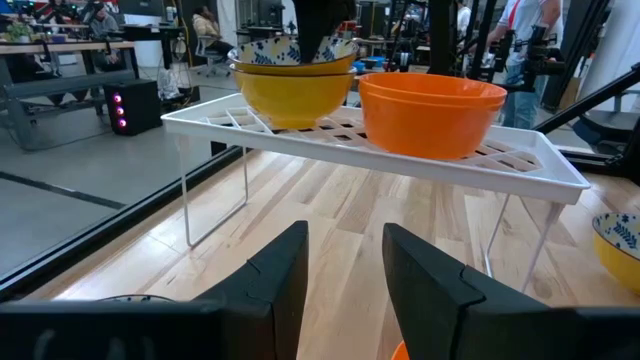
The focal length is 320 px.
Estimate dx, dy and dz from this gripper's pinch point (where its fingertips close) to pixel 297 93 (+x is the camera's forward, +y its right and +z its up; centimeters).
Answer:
(17.1, -3.2, 9.7)

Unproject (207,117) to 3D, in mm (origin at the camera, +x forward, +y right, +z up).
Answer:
(343, -122, 70)

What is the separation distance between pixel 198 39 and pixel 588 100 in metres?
4.157

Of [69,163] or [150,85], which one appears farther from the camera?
[150,85]

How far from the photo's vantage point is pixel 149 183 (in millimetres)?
2323

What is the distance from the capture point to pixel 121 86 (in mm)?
2963

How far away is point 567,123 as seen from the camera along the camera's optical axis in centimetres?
62.2

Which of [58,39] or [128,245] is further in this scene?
[58,39]

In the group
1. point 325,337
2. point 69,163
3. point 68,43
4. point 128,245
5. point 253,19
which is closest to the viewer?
point 325,337

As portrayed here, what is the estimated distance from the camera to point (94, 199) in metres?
2.088

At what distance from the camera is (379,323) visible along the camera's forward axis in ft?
0.960

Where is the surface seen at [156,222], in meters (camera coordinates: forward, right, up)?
(0.418, -0.216, -0.051)

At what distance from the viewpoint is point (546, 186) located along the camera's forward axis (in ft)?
0.697

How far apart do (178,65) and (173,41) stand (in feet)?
0.842

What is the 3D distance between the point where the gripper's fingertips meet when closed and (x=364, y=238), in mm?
308

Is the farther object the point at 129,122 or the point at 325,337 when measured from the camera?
the point at 129,122

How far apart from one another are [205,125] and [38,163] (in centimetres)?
312.4

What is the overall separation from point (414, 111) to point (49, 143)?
12.242 feet

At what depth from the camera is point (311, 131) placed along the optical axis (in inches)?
12.54

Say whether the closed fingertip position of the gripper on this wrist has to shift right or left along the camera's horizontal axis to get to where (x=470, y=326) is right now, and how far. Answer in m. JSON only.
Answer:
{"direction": "right", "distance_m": 0.016}

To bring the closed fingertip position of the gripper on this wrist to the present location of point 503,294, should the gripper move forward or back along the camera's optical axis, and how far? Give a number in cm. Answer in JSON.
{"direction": "back", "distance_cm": 4.7}

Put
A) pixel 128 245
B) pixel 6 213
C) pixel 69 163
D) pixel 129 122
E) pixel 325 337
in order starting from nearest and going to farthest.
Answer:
pixel 325 337 → pixel 128 245 → pixel 6 213 → pixel 69 163 → pixel 129 122

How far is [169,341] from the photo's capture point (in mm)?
35

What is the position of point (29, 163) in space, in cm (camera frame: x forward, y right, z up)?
(253.9, -232.5, 15.7)

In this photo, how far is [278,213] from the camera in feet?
1.492

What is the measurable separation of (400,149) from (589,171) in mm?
623

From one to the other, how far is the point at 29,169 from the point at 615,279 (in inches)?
129.77
